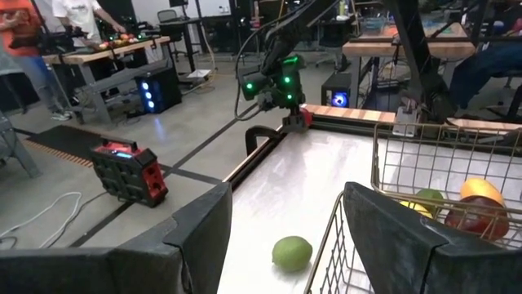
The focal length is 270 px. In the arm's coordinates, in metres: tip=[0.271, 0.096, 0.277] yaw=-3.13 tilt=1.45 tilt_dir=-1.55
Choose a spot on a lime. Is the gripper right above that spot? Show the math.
Lime: at (291, 253)
Going straight down, the gripper lands: below the image
Gap right in the image ≈ 0.013 m
Gap up in the image ≈ 0.182 m
Image right, in the arm's axes = (cos(yaw), sin(yaw)) = (cos(-3.13), sin(-3.13)) = (-1.000, -0.012)
Image up, in the arm's axes = (-sin(yaw), cos(yaw)) = (0.012, -1.000)
Move = gap right * image right + gap up * image up = 0.013 * (-1.000, -0.012) + 0.182 * (0.012, -1.000) = (-0.011, -0.182) m
Goal = tip + move = (0.271, 0.096) + (-0.011, -0.182) = (0.260, -0.086) m
Distance to move = sqrt((-0.011)^2 + (-0.182)^2) = 0.182 m
Lined up (within 0.02 m)? 0.182 >= 0.02, so no
